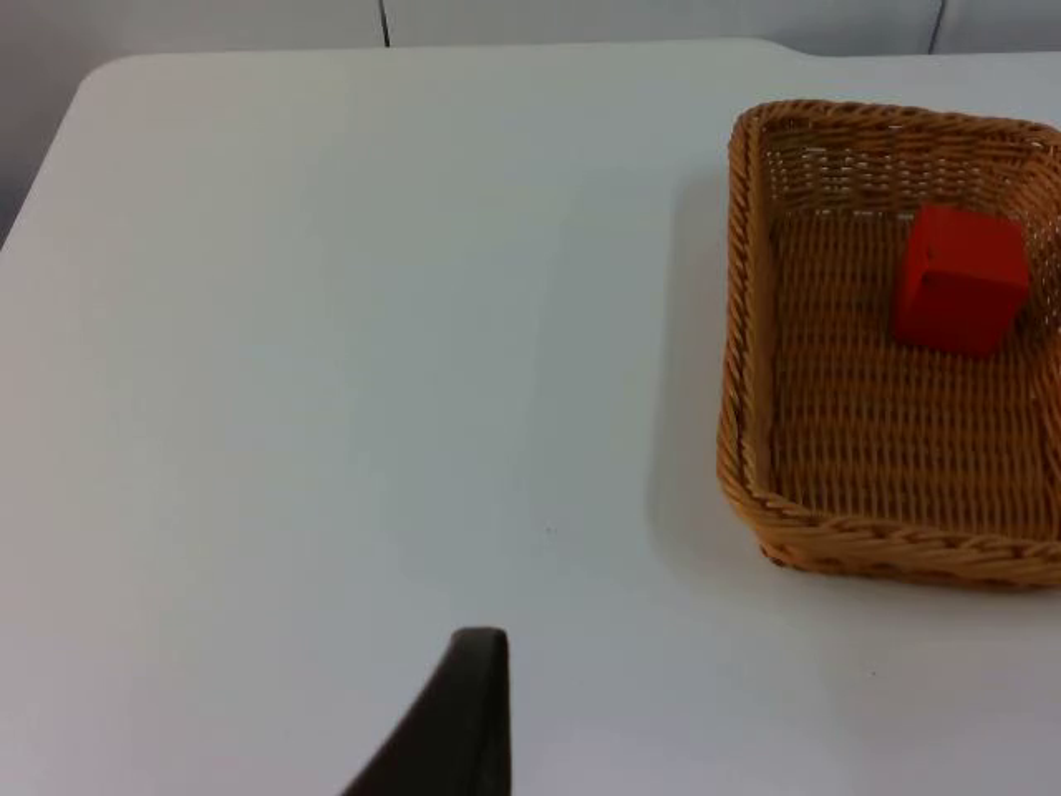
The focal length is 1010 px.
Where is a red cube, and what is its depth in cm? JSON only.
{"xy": [964, 274], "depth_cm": 48.4}
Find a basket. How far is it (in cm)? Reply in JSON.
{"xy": [879, 456], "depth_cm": 48.4}
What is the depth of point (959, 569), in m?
0.400
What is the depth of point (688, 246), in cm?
60.3
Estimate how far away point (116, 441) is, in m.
0.513
